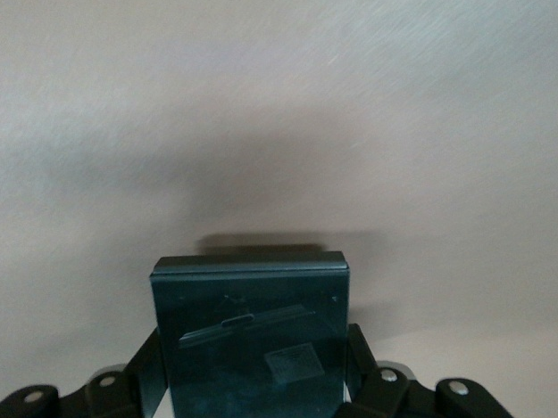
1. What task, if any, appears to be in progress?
No clear task is evident.
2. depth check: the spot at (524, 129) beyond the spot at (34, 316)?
no
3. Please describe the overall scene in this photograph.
A dark, glossy, box-like part stands at the bottom of the view, with black jointed arms fastened by metal screws on either side. Behind it is a plain, pale grey surface marked by soft shadows. No other distinct items are apparent on that surface.
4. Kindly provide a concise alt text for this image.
Dark gripper against a plain pale surface
